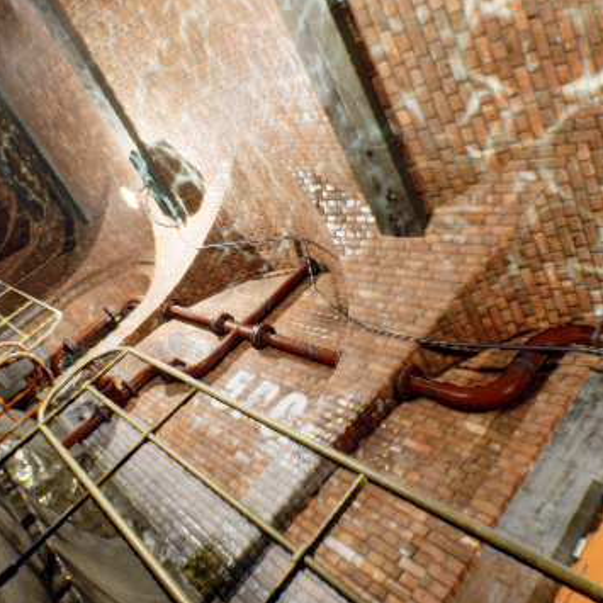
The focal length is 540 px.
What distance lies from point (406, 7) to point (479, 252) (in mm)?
2221

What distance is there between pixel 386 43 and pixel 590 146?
5.88ft

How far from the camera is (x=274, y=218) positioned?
26.8 feet

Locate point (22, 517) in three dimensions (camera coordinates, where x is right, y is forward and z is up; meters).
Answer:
(-2.15, 4.10, -1.64)

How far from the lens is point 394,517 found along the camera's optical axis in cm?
460

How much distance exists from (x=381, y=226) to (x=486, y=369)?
1751 mm

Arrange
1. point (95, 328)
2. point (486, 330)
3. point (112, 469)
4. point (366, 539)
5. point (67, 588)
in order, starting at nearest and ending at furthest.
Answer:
1. point (112, 469)
2. point (67, 588)
3. point (366, 539)
4. point (486, 330)
5. point (95, 328)

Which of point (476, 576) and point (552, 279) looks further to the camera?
point (552, 279)

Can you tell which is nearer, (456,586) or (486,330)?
(456,586)

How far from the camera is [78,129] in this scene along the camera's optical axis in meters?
10.9

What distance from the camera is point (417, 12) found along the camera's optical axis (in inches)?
169

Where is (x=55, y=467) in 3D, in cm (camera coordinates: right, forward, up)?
(-237, 509, -157)

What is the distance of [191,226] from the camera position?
30.2ft

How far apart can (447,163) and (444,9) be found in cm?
136

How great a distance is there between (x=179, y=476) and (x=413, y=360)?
2.81 meters

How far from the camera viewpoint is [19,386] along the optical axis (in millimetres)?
8283

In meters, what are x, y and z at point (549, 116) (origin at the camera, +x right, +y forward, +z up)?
(1.91, 4.41, 1.47)

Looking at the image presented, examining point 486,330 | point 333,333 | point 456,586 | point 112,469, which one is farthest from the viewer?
point 333,333

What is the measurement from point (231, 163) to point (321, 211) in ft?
6.33

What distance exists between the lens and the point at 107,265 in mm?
12910

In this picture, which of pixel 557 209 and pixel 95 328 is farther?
pixel 95 328

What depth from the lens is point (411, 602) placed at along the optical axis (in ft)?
12.7

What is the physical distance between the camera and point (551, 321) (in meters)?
5.46
